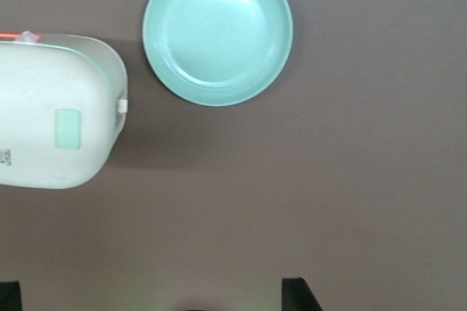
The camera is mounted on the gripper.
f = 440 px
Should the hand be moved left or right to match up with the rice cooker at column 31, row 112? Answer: left
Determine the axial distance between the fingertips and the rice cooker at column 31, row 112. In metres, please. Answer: 0.314 m
